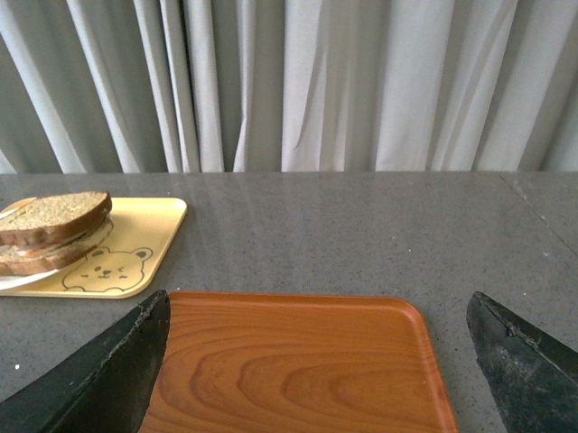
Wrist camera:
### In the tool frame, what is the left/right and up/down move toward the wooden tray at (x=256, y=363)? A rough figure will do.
Shift 2 inches to the left and 9 inches down.

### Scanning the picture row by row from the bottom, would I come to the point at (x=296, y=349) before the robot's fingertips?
Yes.

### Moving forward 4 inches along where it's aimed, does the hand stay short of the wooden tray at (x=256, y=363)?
Yes.

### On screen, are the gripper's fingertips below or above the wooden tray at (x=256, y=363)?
The gripper's fingertips appear above the wooden tray at (x=256, y=363) in the picture.

